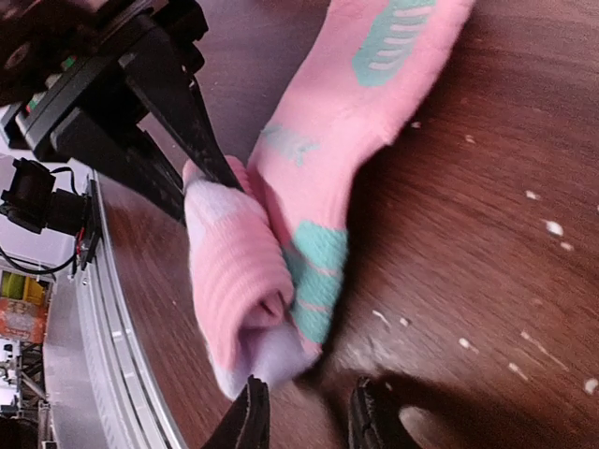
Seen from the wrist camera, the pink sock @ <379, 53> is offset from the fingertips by 3 centimetres right.
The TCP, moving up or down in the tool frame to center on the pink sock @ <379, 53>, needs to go 10 centimetres up.
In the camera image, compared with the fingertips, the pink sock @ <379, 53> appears higher.
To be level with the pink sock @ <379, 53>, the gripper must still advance 6 centimetres.
